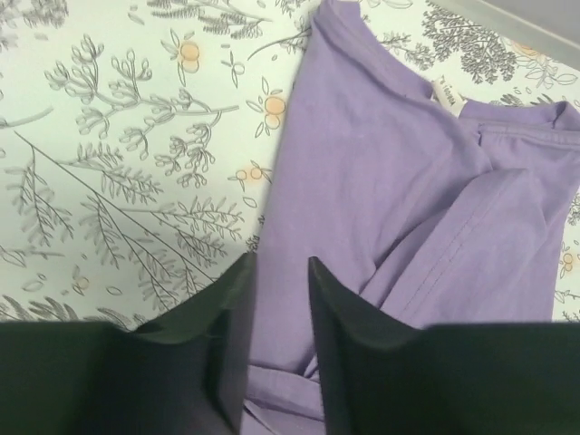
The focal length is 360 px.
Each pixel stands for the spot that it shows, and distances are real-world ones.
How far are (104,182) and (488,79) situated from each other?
26.8 centimetres

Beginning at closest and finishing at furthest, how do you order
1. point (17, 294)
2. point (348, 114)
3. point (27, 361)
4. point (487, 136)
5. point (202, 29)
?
point (27, 361) < point (17, 294) < point (202, 29) < point (348, 114) < point (487, 136)

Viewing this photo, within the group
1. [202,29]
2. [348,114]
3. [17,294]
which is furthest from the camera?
[348,114]

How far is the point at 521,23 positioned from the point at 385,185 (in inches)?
6.72

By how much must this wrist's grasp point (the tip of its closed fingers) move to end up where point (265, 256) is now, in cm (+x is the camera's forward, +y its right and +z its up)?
(6.3, -0.9, -0.4)

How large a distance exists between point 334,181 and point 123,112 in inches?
5.10

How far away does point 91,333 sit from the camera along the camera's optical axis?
1.29 inches

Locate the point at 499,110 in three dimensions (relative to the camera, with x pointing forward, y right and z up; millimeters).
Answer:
(258, 159, 81)

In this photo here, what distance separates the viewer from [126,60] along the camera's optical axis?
197mm

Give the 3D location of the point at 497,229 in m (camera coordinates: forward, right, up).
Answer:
(0.235, 0.143, -0.006)

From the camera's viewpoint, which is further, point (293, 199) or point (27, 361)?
point (293, 199)

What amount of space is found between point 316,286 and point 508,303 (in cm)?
21.3

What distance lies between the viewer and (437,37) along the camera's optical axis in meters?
0.25

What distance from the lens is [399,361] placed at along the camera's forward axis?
40 mm

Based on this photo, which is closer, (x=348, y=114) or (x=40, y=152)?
(x=40, y=152)

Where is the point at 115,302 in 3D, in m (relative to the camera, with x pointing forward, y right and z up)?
(0.193, -0.091, -0.044)

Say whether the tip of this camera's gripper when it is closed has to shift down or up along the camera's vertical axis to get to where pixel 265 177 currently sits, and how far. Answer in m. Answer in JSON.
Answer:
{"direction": "up", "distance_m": 0.044}

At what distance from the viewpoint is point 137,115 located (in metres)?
0.20

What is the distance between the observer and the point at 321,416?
8.8cm

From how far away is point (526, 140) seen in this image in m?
0.26

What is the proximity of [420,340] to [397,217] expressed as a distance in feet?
0.69

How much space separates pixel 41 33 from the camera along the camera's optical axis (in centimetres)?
18.7

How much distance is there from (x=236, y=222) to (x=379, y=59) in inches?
5.69

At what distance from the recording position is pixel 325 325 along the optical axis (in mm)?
79

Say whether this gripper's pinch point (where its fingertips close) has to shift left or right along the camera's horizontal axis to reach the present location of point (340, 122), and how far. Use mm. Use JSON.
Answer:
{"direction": "right", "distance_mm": 38}

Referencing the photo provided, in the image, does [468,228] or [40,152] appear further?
[468,228]

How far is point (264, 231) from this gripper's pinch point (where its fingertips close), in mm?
65
